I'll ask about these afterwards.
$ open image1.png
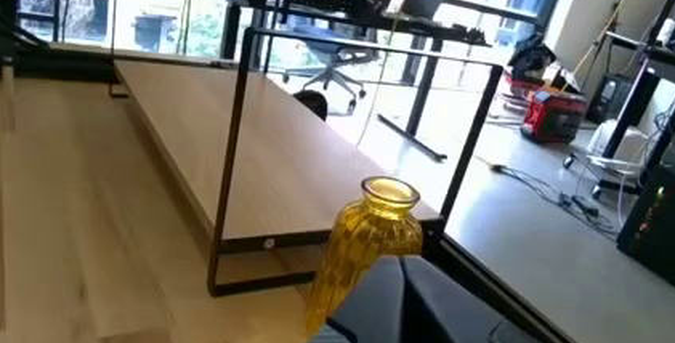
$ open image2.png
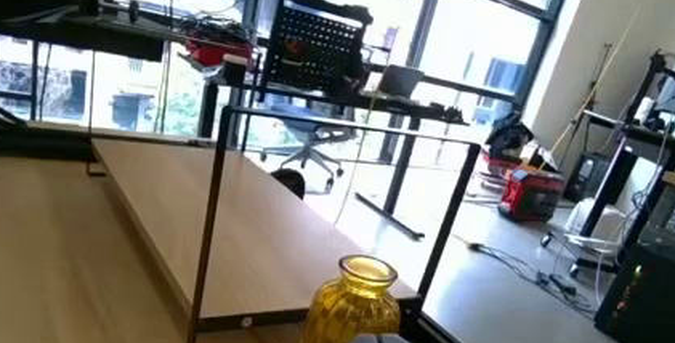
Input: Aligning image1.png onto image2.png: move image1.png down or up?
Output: down
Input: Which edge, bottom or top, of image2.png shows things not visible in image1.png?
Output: top
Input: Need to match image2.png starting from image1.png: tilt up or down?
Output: up
